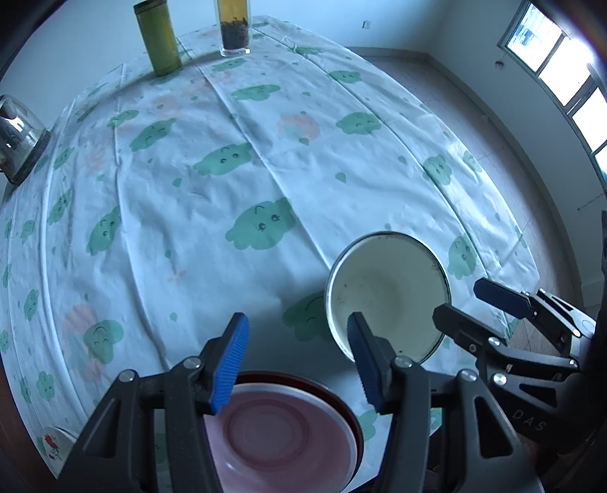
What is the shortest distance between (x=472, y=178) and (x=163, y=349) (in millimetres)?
433

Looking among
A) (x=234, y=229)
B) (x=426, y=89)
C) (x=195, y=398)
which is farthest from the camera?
(x=426, y=89)

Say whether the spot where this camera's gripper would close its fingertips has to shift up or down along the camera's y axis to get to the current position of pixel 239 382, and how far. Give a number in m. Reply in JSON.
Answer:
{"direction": "down", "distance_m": 0.037}

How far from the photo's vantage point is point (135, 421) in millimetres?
46

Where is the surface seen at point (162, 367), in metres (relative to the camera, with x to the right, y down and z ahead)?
(-0.120, 0.097, 0.167)

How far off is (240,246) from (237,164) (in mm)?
93

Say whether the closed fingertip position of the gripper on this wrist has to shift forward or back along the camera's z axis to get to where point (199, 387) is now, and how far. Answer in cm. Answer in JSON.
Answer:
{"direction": "back", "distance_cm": 6.2}

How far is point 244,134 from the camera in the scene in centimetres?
23.8

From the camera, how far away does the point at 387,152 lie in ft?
0.808

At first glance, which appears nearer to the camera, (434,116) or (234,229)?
(234,229)

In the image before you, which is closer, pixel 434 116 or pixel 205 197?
pixel 205 197

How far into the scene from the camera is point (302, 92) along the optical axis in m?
0.269

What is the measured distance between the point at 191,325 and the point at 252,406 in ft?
0.280

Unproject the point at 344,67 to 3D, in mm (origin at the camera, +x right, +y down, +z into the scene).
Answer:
(84, -341, 300)

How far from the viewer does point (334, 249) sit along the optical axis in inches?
8.16

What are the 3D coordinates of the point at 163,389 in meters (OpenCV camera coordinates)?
(-0.049, 0.048, 0.065)

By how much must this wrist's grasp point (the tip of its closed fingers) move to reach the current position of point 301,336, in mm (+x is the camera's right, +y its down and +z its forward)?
(4, 29, 54)

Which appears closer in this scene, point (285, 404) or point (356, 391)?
point (285, 404)

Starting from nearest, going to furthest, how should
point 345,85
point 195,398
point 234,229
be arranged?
point 195,398, point 234,229, point 345,85

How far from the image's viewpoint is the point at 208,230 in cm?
20.5

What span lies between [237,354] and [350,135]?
0.262m

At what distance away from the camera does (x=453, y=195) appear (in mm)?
239

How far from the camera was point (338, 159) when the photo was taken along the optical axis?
236 mm

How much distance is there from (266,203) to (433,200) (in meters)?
0.191

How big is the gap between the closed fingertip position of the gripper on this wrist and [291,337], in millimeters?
61

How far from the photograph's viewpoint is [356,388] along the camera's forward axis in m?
0.176

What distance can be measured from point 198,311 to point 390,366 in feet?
0.536
